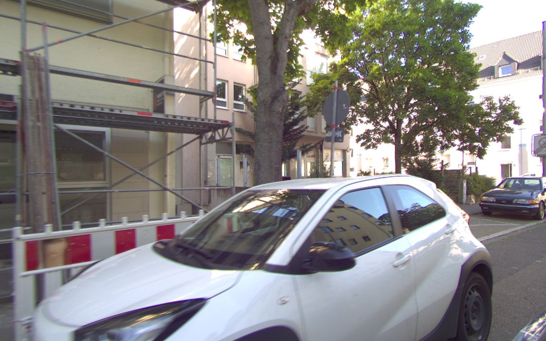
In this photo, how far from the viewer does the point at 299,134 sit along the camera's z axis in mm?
16415

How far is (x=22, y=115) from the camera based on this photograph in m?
4.05

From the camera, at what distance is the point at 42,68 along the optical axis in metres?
5.01

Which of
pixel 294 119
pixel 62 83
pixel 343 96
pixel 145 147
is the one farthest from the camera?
pixel 294 119

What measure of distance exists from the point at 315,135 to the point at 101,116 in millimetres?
16211

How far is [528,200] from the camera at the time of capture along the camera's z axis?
1076cm

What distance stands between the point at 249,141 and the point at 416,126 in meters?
9.52

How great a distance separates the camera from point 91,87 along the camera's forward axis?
6.26 metres

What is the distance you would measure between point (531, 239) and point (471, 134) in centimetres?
996

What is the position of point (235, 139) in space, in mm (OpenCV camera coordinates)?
(-688, -543, 5855)

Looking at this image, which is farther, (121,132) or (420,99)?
(420,99)

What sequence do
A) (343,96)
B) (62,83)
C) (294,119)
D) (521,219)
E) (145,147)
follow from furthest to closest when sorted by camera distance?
(294,119), (521,219), (145,147), (62,83), (343,96)

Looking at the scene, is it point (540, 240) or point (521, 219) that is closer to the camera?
point (540, 240)

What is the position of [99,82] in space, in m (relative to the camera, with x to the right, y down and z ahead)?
(-3.42, -1.67, 6.34)

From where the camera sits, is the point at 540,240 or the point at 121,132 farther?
the point at 540,240

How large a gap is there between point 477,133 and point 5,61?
1770 cm

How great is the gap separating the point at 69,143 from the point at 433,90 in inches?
561

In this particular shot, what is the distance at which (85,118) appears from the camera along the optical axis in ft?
18.0

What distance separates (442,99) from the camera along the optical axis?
1352cm

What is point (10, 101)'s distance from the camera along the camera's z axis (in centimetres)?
435

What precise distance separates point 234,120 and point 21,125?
3.08 meters

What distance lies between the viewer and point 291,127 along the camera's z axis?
18651 mm

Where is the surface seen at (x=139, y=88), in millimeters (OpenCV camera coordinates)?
(-2815, -1652, 6794)
